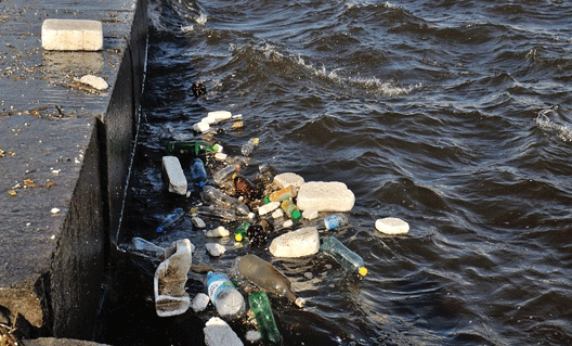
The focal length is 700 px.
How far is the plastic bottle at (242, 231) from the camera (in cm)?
627.0
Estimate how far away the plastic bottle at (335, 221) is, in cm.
638.7
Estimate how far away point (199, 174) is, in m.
7.408
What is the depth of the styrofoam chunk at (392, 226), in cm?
635.2
